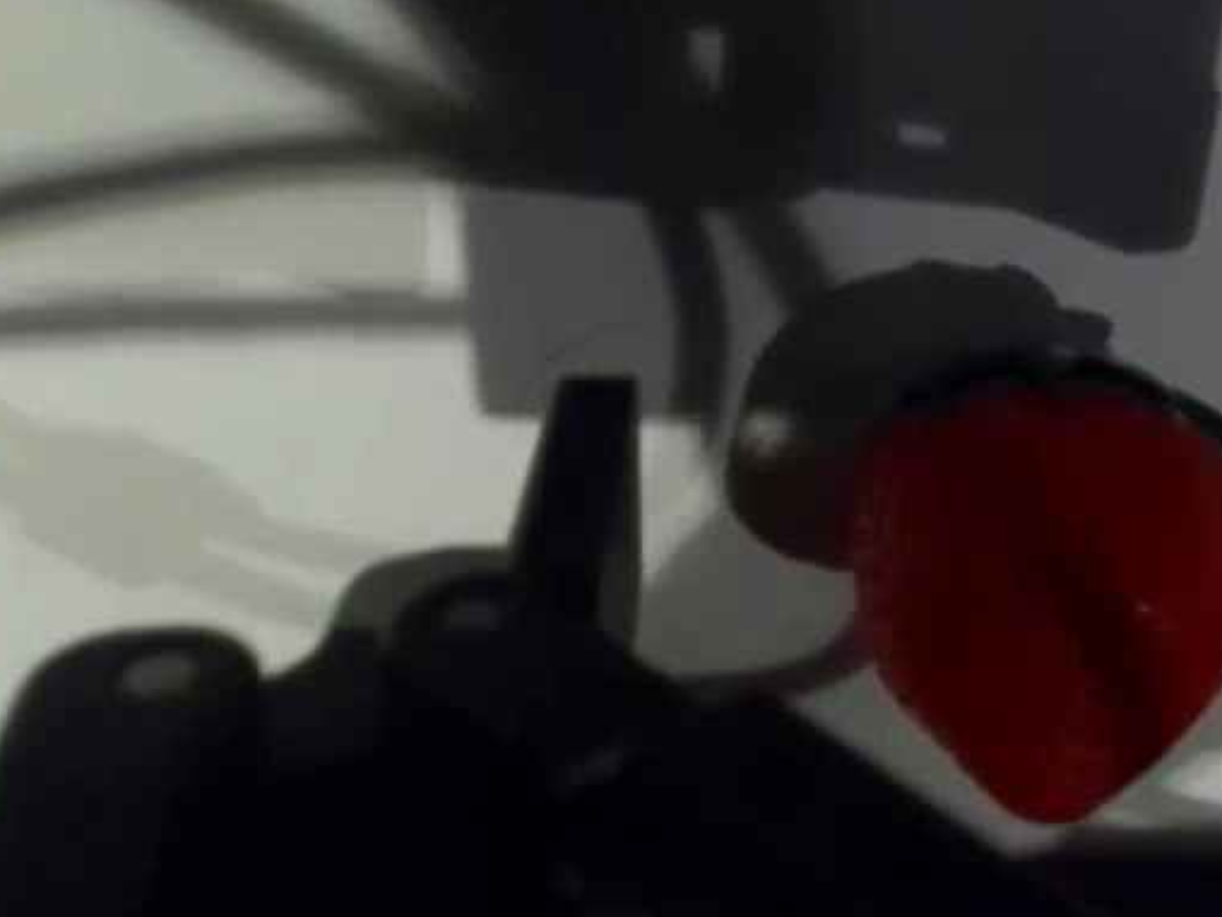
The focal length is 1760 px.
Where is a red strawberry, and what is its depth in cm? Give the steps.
Location: (1059, 516)
Edge pixels: (905, 417), (1201, 714)
Size in the image = √((1201 − 905)² + (714 − 417)²) = 419 px
Physical size ≈ 4.6 cm
Depth = focal length × physical size / size in the image = 1760 × 4.6 / 419 = 19.3 cm
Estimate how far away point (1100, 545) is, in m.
0.189
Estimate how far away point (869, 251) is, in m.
0.207
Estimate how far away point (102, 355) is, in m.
0.200
